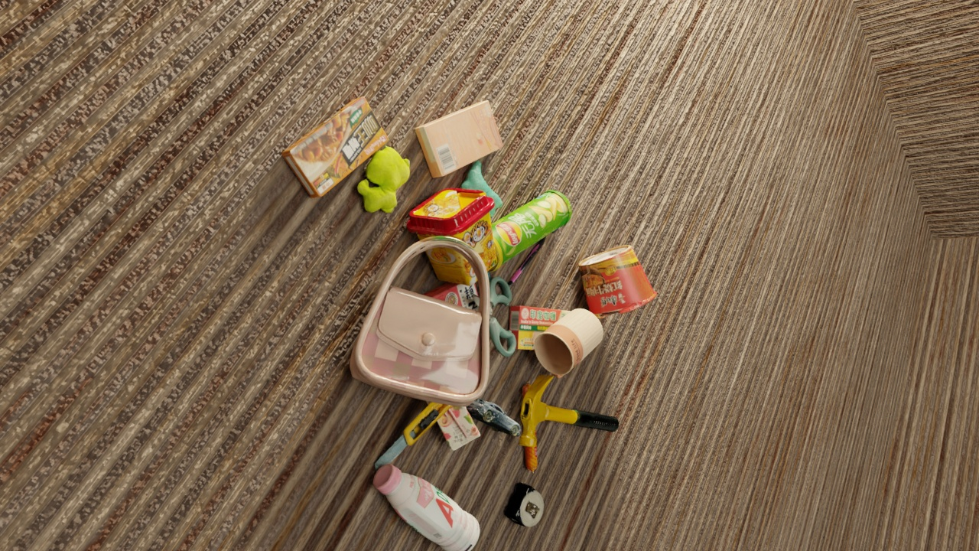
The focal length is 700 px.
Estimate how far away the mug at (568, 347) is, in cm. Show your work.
Endpoints: (540, 364), (597, 317)
Actual span ≈ 13.2 cm
Span in the image = √((597 - 540)² + (364 - 317)²) = 74 px
Depth = focal length × actual span / span in the image = 700 × 13.2 / 74 = 124.9 cm
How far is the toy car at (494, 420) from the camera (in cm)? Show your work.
Endpoints: (468, 405), (520, 434)
Actual span ≈ 10.0 cm
Span in the image = √((520 - 468)² + (434 - 405)²) = 60 px
Depth = focal length × actual span / span in the image = 700 × 10.0 / 60 = 116.7 cm
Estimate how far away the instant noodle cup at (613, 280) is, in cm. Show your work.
Endpoints: (584, 294), (646, 274)
Actual span ≈ 12.6 cm
Span in the image = √((646 - 584)² + (294 - 274)²) = 65 px
Depth = focal length × actual span / span in the image = 700 × 12.6 / 65 = 135.7 cm
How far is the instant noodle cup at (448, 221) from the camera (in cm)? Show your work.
Endpoints: (452, 187), (452, 283)
Actual span ≈ 14.9 cm
Span in the image = 283 - 187 = 96 px
Depth = focal length × actual span / span in the image = 700 × 14.9 / 96 = 108.6 cm
